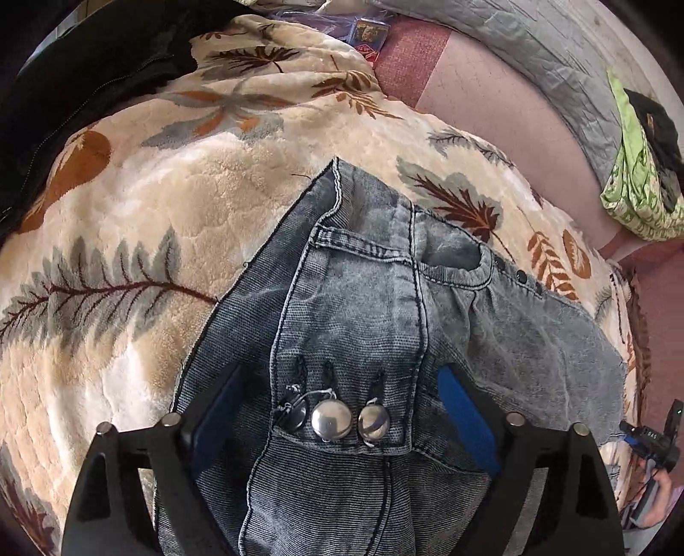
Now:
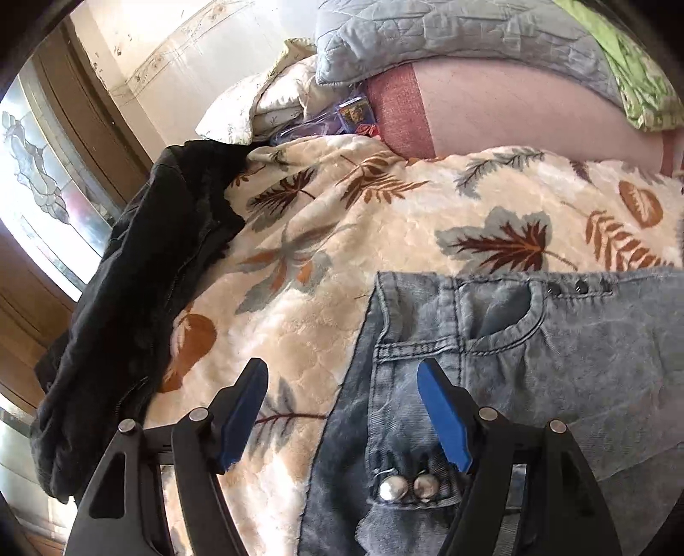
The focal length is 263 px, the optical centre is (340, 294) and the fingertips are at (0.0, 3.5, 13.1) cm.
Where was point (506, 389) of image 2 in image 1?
[462, 326]
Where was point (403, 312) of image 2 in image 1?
[353, 204]
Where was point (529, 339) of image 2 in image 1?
[478, 291]
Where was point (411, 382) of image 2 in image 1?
[355, 281]
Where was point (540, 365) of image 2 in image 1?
[485, 322]
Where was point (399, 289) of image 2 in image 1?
[355, 181]
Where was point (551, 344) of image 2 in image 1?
[495, 307]
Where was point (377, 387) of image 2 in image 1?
[304, 272]
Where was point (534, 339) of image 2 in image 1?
[482, 294]
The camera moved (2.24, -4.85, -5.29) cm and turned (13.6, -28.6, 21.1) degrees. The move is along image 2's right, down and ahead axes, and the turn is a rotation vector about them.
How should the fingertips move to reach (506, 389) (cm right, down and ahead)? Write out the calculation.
In image 1: (462, 326)
Lens distortion: too large to triangulate
Estimated depth ~ 13.9 cm
Right of the camera ~ 10.9 cm
Down from the camera ~ 6.3 cm
From the fingertips = (right, down, depth) - fingertips = (10.9, 6.3, 13.9) - (0.0, 3.5, 13.1) = (10.9, 2.8, 0.8) cm
Between the fingers? no
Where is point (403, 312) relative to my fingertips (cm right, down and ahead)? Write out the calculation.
In image 1: (353, 204)
Lens distortion: small
With the camera's turn undone = (353, 204) rotated by (-13.6, 28.6, -21.1) degrees = (466, 238)
Shift in y = 238 - 312 = -74 px
Pixels from centre = 238 - 294 = -56 px
Depth = (focal length * move down - pixels from centre * move ahead) / shift = (263 * (-4.85) - (-56) * (-5.29)) / (-74) = (-1275.55 - 296.24) / (-74) = -1571.79 / (-74) = 21.2 cm
Right of the camera = (x - centre x) * depth / focal length = (403 - 340) * 21.2 / 263 = 5.1 cm
Down from the camera = (y - centre y) * depth / focal length = (312 - 294) * 21.2 / 263 = 1.5 cm
From the fingertips = (right, down, depth) - fingertips = (5.1, 1.5, 21.2) - (0.0, 3.5, 13.1) = (5.1, -2.0, 8.1) cm
Between the fingers? no
